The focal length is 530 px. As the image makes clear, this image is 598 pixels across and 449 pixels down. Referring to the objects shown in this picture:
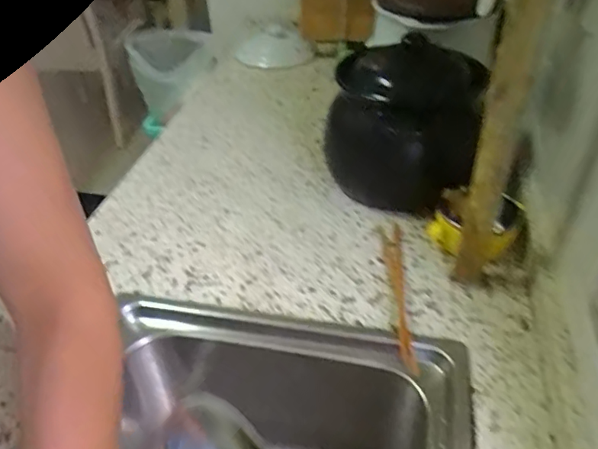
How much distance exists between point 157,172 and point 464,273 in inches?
19.10

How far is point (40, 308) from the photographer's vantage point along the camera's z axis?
33.2 centimetres

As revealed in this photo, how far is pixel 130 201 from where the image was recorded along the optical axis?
760 mm

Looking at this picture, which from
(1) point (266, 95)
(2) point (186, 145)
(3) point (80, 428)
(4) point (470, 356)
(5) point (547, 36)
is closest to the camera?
(3) point (80, 428)

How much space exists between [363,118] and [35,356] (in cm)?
51.7

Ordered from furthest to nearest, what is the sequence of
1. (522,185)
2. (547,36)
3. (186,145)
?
(186,145) > (522,185) > (547,36)

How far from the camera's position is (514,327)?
1.870ft

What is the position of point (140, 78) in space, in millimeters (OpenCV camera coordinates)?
(-319, -295, 1065)

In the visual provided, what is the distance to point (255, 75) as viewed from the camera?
3.514 ft

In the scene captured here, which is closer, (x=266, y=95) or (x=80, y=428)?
(x=80, y=428)

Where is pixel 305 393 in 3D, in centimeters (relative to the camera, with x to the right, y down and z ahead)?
(0.8, 22.0, 68.8)

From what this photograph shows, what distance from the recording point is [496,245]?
0.631 metres

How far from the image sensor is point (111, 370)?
14.57 inches

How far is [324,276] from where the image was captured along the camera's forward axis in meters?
0.642

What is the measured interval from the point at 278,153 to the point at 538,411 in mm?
538

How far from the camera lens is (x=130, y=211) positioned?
0.744 m

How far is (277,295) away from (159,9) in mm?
2163

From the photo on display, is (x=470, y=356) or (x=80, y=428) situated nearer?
(x=80, y=428)

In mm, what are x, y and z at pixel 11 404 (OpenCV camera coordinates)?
(-286, 178, 525)

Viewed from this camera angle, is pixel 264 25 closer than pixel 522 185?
No

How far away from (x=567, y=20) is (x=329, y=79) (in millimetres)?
507

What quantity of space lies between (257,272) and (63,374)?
13.16 inches

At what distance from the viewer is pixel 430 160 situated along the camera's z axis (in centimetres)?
73.5
